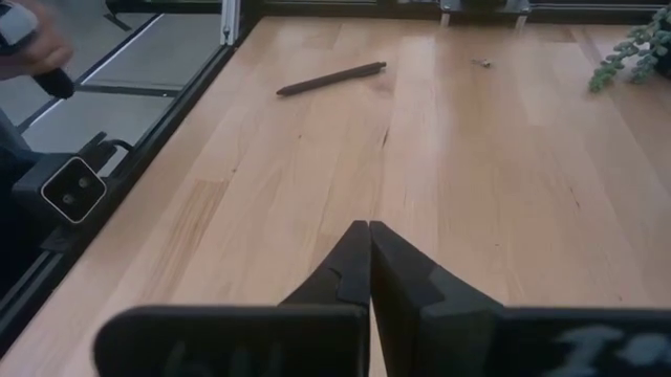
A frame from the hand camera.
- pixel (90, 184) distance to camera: 28 centimeters
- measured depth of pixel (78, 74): 203 centimeters
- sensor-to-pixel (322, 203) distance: 30 centimeters
